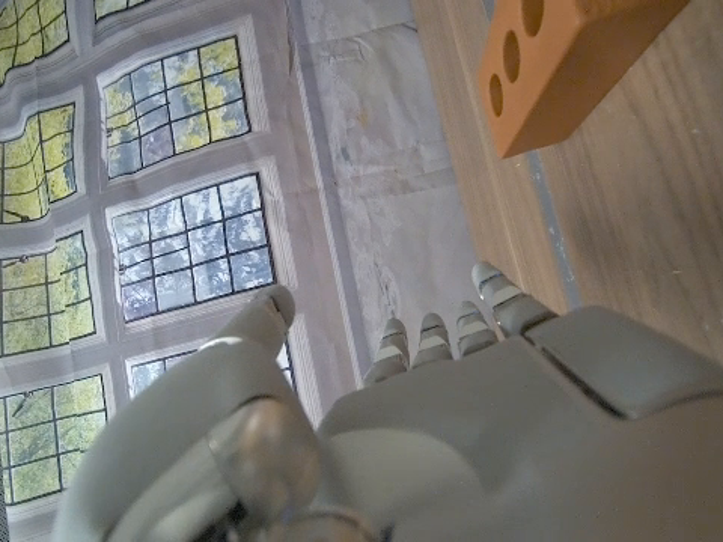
So how far away from us is the point at <527, 191> in this picture?
A. 0.26 m
B. 0.17 m
C. 0.40 m
Answer:
A
Checking: how far is the point at <720, 160> from my camera right now?
A. 0.11 m
B. 0.17 m
Answer:
A
quick check: the point at <530, 104> or the point at <692, 157> closer to cam?
A. the point at <530, 104>
B. the point at <692, 157>
Answer:
B
Distance of the point at <211, 149> from the lens?
A. 0.37 m
B. 0.25 m
C. 0.56 m
Answer:
C
